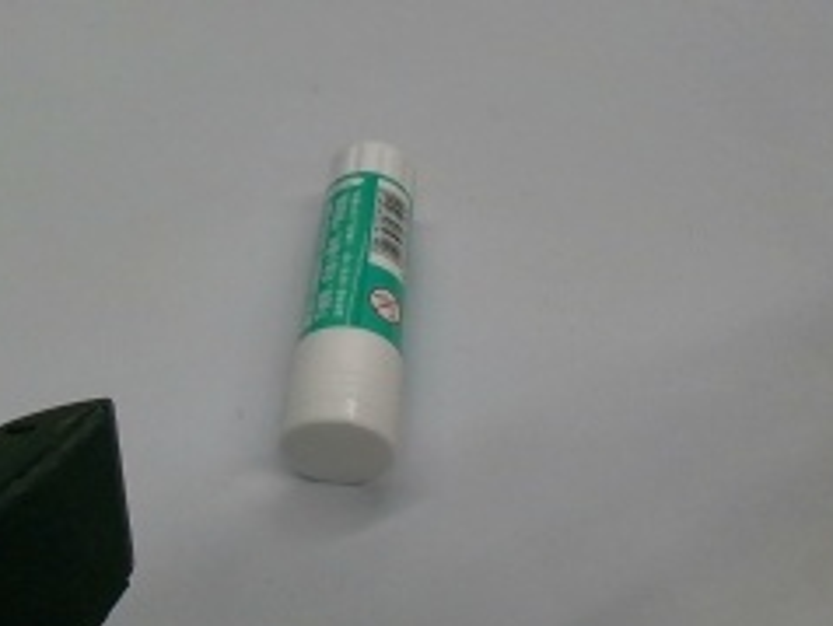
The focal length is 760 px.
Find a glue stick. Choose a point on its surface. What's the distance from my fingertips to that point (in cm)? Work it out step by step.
Where the fingertips would meet: pixel (512, 433), depth ~ 11.2 cm
Glue stick: pixel (344, 407), depth ~ 15.8 cm
Ahead = object depth - fingertip depth = 15.8 - 11.2 = 4.6 cm
Right of the fingertips ~ -3.1 cm
Down from the fingertips ~ -0.5 cm
Distance = sqrt(ahead**2 + right**2 + down**2) = sqrt(4.6**2 + (-3.1)**2 + (-0.5)**2) = 5.6 cm
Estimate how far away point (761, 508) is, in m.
0.189
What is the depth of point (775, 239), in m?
0.252
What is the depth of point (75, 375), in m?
0.180
